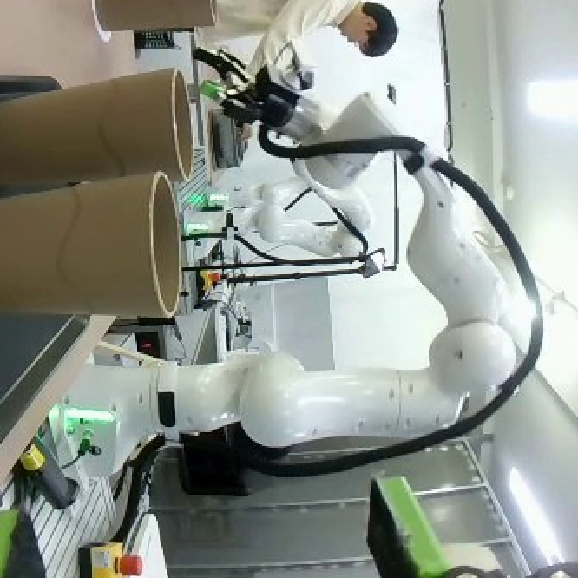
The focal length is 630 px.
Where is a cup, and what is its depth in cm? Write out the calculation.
Location: (87, 249)
Opposite edges: (45, 193), (45, 311)
Span in the image = 311 - 193 = 118 px
Physical span ≈ 6.9 cm
Depth = focal length × physical span / span in the image = 630 × 6.9 / 118 = 36.8 cm
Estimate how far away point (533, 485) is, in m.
3.169
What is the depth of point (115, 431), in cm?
94.1
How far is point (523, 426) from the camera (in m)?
3.386
